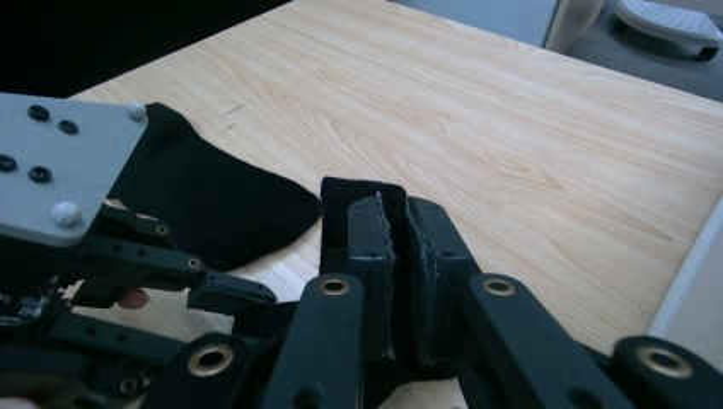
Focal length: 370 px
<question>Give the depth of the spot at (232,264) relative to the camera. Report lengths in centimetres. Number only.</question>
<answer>23.1</answer>
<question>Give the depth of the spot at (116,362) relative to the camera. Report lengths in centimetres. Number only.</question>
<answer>13.1</answer>
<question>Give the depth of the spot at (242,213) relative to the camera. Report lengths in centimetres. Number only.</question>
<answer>25.8</answer>
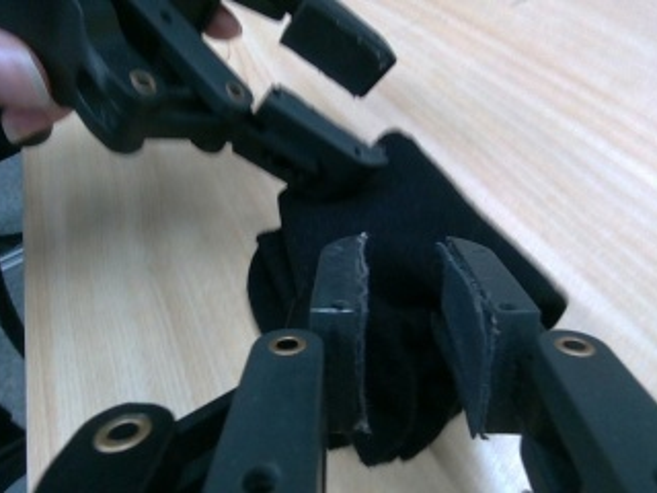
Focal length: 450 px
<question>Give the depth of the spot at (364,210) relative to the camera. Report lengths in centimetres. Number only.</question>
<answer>12.4</answer>
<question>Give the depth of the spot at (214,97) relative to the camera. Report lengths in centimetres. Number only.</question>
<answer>11.4</answer>
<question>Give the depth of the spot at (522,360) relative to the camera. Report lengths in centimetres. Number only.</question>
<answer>6.9</answer>
